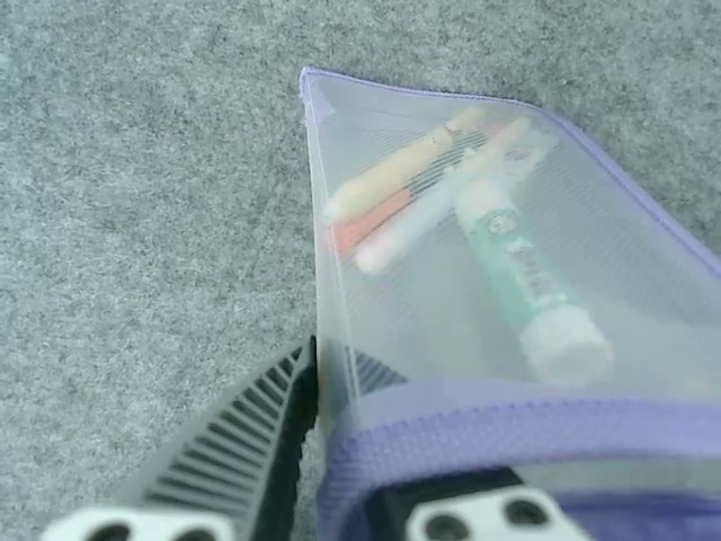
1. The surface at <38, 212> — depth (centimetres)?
24.6
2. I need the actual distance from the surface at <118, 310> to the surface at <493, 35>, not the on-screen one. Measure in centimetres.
23.5
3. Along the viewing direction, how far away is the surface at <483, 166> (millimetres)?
237
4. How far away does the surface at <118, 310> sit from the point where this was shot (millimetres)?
251
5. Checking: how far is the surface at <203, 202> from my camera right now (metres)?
0.252
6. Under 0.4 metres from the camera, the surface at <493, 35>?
yes
